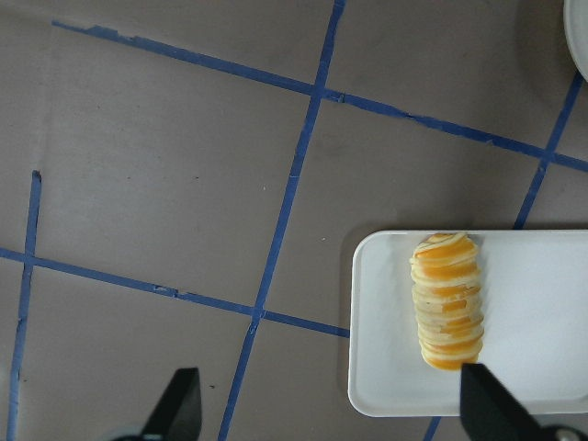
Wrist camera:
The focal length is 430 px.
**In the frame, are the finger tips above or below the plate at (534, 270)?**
below

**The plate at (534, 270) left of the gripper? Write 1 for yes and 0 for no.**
0

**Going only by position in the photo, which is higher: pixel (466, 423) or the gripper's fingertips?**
the gripper's fingertips

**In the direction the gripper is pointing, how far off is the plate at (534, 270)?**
11.3 in

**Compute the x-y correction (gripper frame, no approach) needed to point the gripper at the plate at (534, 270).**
right 9.3 in and down 1.0 in

